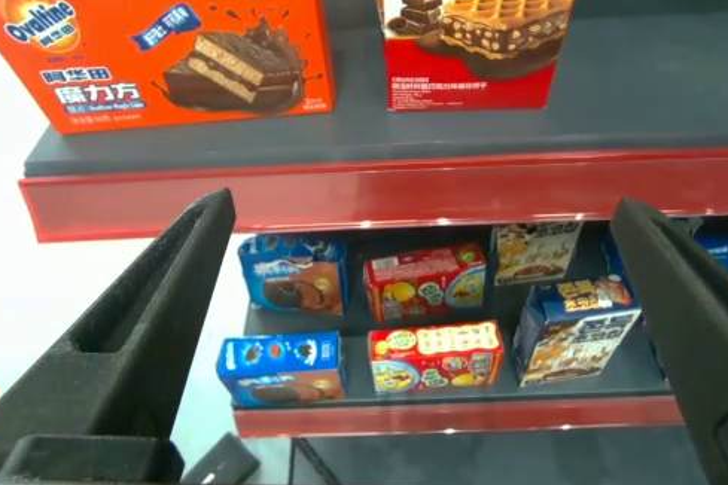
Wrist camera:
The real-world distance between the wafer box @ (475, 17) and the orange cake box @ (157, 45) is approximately 165 mm.
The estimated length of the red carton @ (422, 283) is 147 mm.
